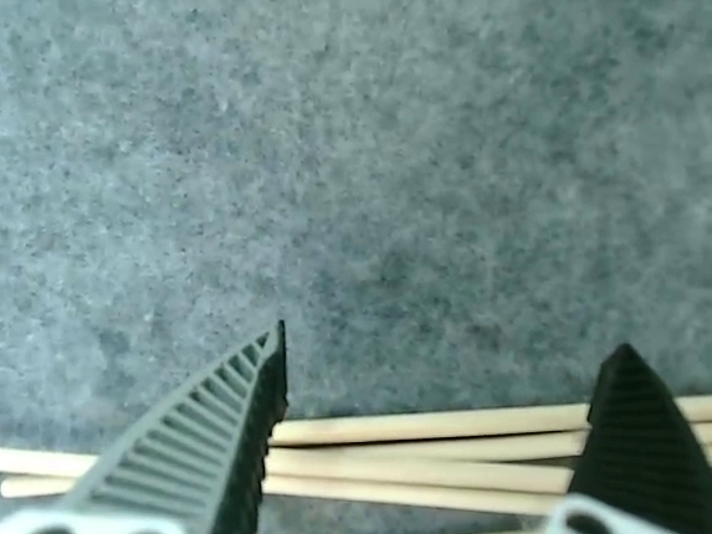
From where the picture was taken, pixel (x=348, y=484) is about 0.139m away.
The distance between the camera and pixel (x=272, y=106) comes out to 0.127m.
Measured from the camera, pixel (x=72, y=390) is 0.140m away.
The real-world distance between pixel (x=272, y=106) and the grey mat at (x=321, y=149) is approximately 0.015m.
The range from the camera to pixel (x=296, y=438) is 0.137m.
The grey mat at (x=321, y=149) is at a depth of 0.128m.
Along the optical axis, pixel (x=326, y=67) is offset behind pixel (x=234, y=512) by 0.041m.
Pixel (x=552, y=3) lies at roughly 0.122m from the camera.
